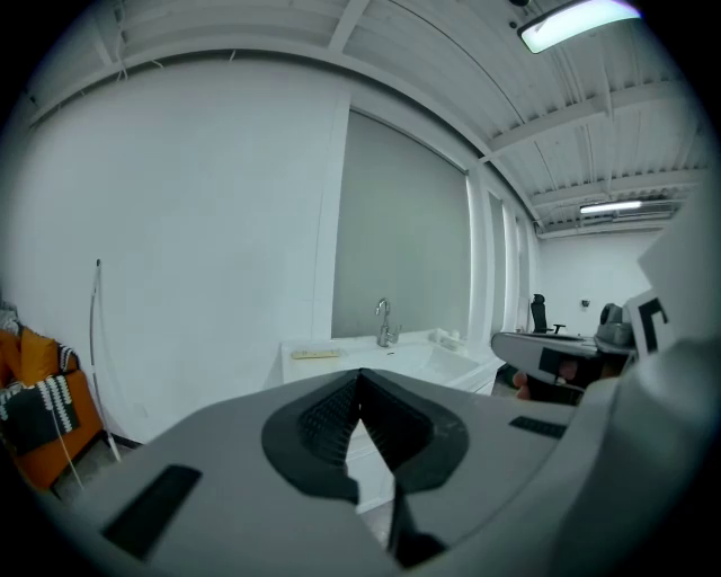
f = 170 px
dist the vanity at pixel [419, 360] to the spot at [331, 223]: 33.1 inches
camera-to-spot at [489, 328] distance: 60.3 inches
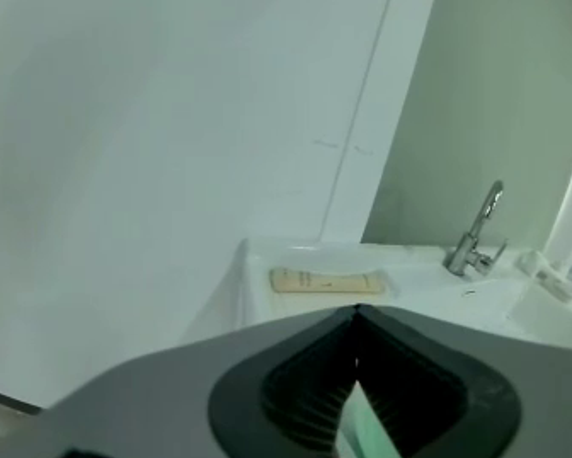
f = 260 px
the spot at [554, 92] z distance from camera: 24.5 inches
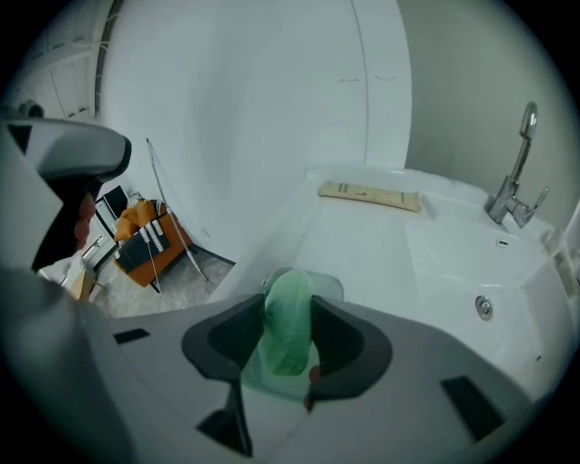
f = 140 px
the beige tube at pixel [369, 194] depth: 9.5 inches
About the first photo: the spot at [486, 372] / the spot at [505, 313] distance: 84.3 inches
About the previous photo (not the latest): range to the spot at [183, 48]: 12.5 inches
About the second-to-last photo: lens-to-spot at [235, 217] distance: 17.7 inches
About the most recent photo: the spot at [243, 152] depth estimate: 15.3 inches
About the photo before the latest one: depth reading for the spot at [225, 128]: 15.0 inches
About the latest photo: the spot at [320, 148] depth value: 11.7 inches
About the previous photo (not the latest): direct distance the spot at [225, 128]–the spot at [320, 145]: 6.1 inches
